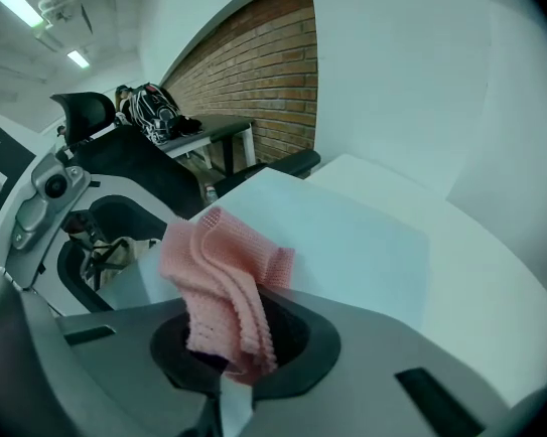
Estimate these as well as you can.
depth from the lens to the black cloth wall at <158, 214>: not found
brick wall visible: yes
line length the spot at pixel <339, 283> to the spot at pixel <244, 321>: 8.7 centimeters
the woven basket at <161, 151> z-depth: not in the image
